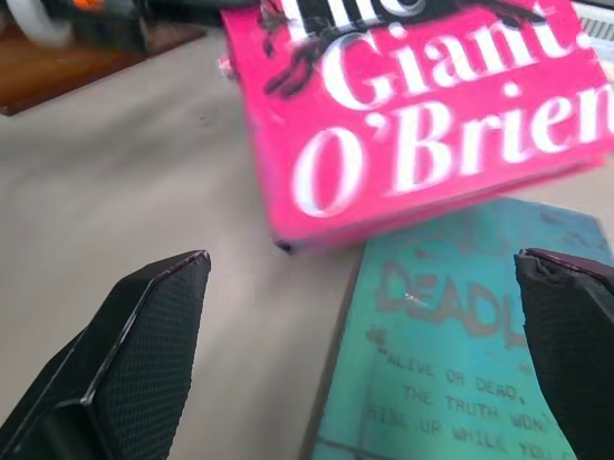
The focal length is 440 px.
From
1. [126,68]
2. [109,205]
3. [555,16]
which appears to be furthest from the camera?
[126,68]

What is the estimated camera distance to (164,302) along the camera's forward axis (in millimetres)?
78

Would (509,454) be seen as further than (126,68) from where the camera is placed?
No

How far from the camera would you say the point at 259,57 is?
0.173m

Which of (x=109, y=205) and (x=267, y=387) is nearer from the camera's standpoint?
(x=267, y=387)

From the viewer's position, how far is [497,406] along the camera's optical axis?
19.7 cm

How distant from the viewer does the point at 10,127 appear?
1.242 feet

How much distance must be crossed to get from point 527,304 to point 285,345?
0.165 metres

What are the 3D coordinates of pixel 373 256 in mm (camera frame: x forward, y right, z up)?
(260, 40, -15)

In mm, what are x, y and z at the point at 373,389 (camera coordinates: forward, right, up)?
(199, 30, -72)

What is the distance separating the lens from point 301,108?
164 millimetres

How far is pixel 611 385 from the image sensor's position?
66 millimetres

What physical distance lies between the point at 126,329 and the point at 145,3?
0.173 m

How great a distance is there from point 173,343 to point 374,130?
0.353ft

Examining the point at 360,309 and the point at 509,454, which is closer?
the point at 509,454

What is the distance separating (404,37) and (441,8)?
0.019m

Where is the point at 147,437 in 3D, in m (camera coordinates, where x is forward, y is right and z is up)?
(0.070, -0.025, -0.033)

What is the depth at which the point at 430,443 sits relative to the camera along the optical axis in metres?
0.184

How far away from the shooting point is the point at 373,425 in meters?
0.187

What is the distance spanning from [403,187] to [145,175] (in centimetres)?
25.1

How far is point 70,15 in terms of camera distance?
186mm

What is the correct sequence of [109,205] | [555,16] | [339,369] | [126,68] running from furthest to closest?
[126,68] > [109,205] > [339,369] > [555,16]

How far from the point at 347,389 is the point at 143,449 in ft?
0.467
